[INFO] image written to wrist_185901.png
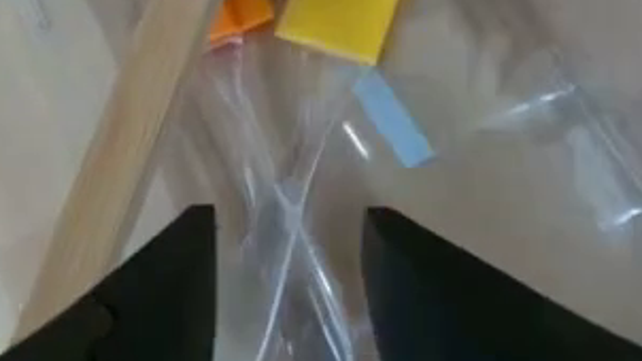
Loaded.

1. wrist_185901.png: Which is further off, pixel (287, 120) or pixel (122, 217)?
Pixel (287, 120)
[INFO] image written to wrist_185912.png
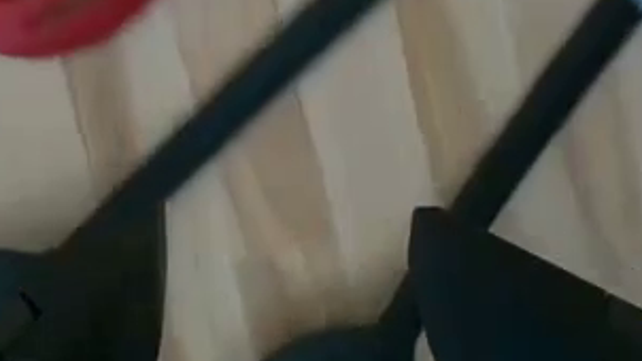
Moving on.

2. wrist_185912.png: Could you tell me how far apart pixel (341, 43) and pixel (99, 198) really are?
Approximately 4.4 in
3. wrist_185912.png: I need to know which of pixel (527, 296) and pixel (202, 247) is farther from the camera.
Pixel (202, 247)
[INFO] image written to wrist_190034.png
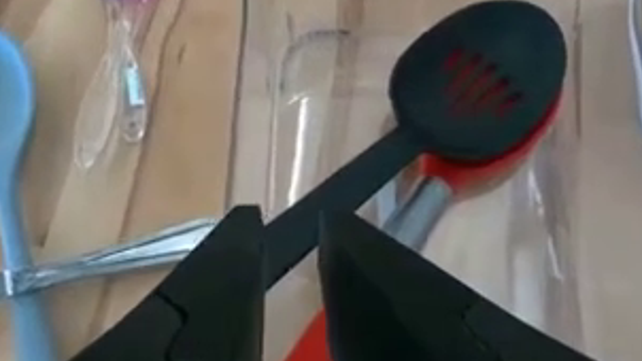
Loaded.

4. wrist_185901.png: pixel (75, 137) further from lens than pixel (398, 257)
Yes
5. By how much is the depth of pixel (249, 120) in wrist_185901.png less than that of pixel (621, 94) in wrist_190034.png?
6.7 in
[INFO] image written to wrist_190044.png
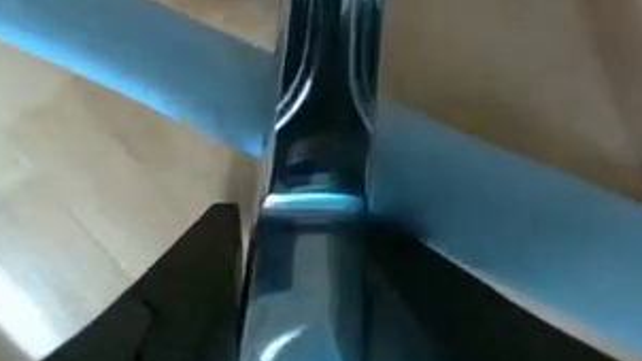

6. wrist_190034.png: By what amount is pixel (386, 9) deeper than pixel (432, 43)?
Approximately 2.1 in
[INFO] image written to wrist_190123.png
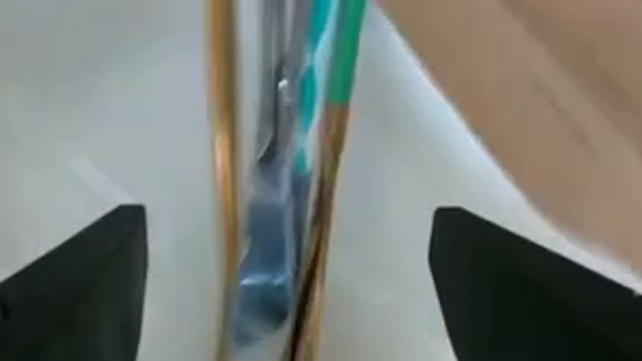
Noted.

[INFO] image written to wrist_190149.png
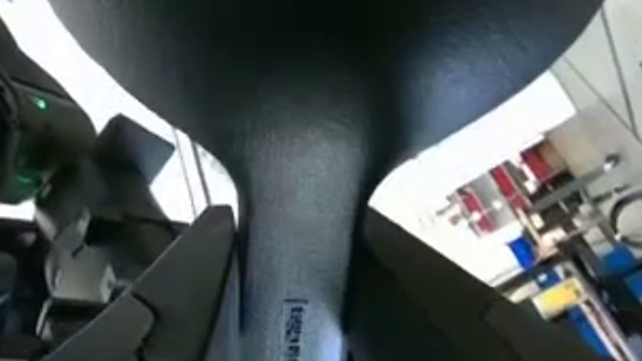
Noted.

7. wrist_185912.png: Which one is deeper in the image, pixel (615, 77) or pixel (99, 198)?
Pixel (615, 77)
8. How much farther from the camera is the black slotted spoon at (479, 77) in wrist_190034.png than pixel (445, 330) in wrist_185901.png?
10.3 in
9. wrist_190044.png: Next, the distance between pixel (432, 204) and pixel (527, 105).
Approximately 0.8 in
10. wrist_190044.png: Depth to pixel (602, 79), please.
Approximately 3.8 in
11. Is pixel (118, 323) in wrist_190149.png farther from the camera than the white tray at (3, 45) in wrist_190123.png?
No
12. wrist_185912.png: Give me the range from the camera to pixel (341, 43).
Approximately 10.6 in
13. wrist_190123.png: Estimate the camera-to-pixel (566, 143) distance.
Approximately 10.1 in
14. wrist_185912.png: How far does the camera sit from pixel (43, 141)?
Approximately 9.7 in
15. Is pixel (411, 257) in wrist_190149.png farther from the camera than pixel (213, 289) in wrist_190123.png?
No
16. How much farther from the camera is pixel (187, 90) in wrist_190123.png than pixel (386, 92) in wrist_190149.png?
6.8 in
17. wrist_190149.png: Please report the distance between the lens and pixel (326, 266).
Approximately 3.4 in
